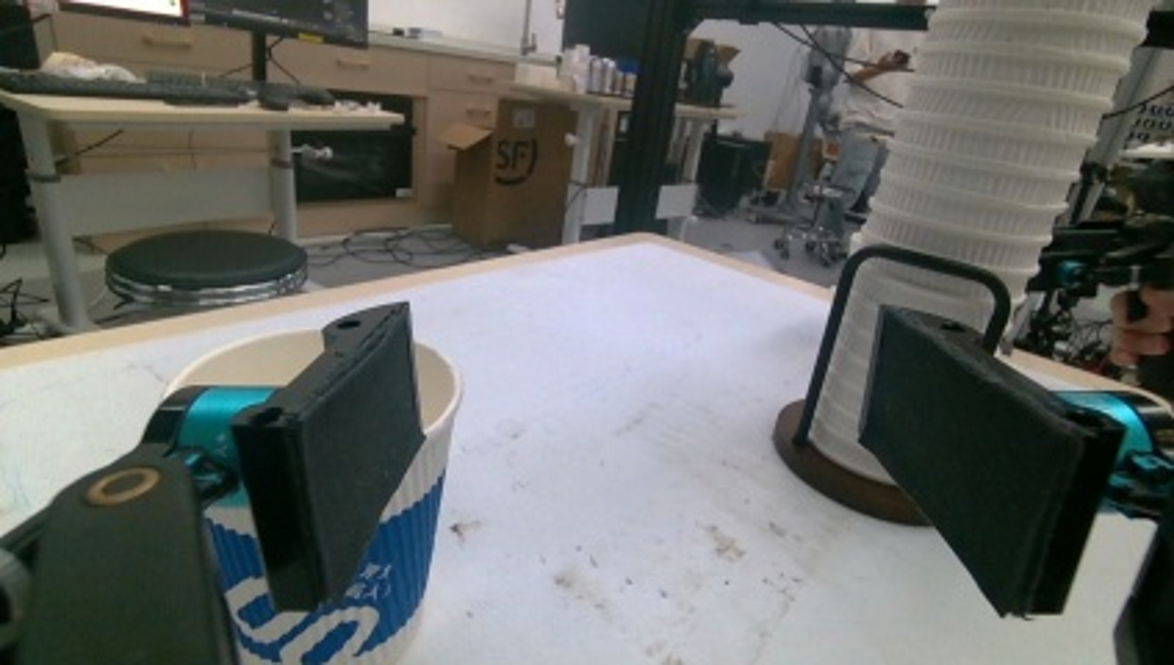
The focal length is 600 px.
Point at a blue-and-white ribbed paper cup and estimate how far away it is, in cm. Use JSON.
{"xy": [361, 630], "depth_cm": 17.2}
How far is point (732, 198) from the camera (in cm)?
375.7
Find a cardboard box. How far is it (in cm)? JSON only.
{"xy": [510, 156], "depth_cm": 258.8}
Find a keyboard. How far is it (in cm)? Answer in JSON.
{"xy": [123, 90], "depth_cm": 125.0}
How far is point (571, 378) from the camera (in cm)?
39.2
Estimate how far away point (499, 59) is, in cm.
290.0
